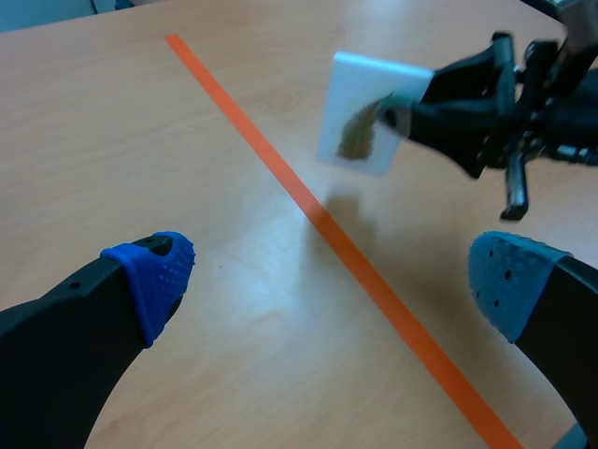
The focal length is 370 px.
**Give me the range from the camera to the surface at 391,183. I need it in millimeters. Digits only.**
362

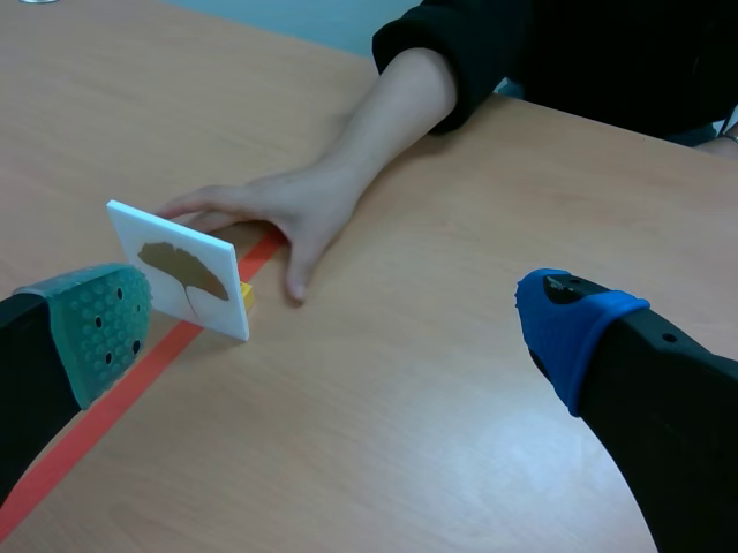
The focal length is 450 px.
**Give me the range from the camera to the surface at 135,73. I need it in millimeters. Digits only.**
598

